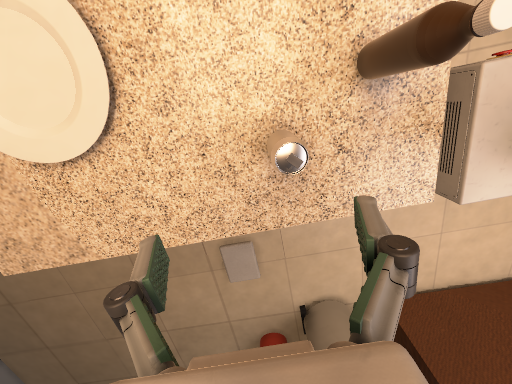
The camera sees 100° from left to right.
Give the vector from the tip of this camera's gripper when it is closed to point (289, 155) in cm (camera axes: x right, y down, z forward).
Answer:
(4.9, -8.1, 15.8)

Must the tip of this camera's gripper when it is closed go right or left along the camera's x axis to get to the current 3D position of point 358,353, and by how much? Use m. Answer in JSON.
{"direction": "right", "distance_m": 0.023}

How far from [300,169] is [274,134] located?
0.338 feet

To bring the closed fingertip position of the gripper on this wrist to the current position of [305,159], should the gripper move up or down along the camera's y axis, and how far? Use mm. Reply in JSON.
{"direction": "up", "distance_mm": 76}

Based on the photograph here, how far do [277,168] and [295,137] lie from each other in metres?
0.053

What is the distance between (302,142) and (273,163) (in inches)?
2.07

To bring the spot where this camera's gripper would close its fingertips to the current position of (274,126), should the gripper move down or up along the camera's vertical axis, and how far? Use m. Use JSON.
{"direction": "up", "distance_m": 0.157}

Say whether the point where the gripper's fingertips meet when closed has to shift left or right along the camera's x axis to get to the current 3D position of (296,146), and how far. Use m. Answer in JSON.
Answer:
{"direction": "right", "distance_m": 0.058}

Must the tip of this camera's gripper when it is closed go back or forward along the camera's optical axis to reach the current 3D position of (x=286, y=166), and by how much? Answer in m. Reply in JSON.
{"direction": "forward", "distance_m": 0.166}

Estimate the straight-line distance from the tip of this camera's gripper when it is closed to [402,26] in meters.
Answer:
0.322

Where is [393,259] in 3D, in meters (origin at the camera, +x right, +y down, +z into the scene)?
(0.058, 0.029, 0.091)

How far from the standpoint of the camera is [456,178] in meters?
0.499

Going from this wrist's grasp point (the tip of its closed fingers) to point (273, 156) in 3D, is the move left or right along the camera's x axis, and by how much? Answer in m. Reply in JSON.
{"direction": "right", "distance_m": 0.026}

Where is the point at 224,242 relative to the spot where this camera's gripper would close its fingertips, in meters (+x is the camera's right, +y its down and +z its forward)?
(-0.242, 0.359, 1.482)

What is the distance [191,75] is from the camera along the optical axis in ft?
1.273

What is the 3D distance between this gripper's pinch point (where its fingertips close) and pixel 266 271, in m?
1.708

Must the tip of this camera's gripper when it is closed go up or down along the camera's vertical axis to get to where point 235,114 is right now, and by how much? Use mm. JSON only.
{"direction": "up", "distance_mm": 177}

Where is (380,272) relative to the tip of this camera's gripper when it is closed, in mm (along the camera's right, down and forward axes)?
(49, 5, -71)

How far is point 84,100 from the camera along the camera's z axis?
39.0 centimetres

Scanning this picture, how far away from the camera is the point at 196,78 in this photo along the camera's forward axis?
1.279 feet
